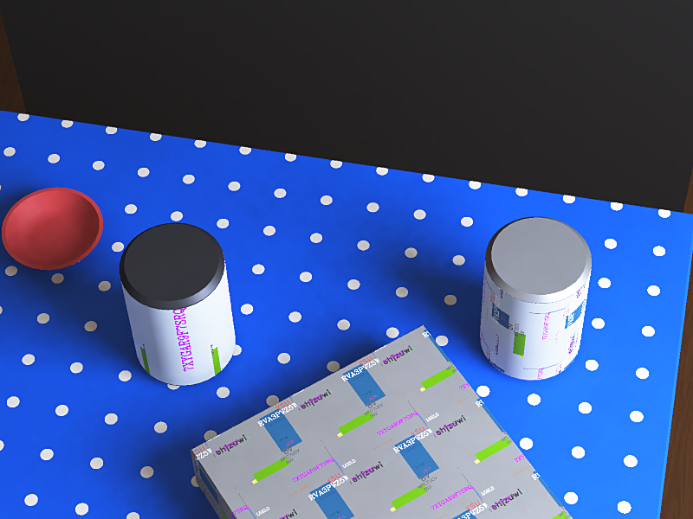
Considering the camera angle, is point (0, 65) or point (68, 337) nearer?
point (68, 337)

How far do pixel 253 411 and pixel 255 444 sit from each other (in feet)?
0.24

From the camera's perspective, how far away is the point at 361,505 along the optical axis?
1.24 metres

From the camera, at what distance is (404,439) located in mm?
1271

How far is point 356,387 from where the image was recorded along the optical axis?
129.6 cm

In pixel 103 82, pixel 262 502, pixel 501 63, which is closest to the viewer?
pixel 262 502

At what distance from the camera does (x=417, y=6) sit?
179.9 centimetres

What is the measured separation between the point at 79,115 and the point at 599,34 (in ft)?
2.01

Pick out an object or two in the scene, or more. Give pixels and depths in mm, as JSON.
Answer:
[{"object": "bowl", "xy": [52, 228], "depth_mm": 1437}]

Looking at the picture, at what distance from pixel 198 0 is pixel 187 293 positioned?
25.74 inches

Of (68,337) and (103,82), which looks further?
(103,82)

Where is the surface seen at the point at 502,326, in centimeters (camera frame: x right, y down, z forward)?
(11.1, 4.7, 130.5)

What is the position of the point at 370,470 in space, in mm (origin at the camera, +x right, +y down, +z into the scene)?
(16, 144, 1258)

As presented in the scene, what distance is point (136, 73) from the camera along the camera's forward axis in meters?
1.97

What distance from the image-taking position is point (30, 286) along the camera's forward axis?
1.41 m

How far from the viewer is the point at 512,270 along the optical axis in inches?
50.23

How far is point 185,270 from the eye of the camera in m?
1.28

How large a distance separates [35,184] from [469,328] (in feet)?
1.21
